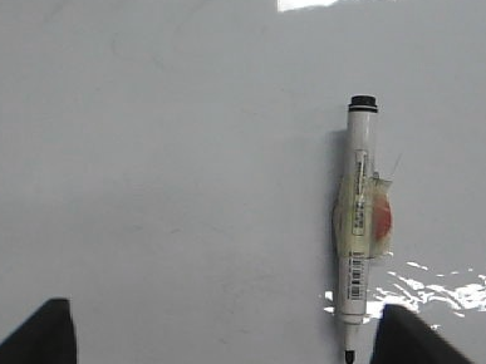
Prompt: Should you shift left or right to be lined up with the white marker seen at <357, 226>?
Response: right

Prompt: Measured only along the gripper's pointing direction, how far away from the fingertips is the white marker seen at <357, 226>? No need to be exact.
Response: 0.19 meters

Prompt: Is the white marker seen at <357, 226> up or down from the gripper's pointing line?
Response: down

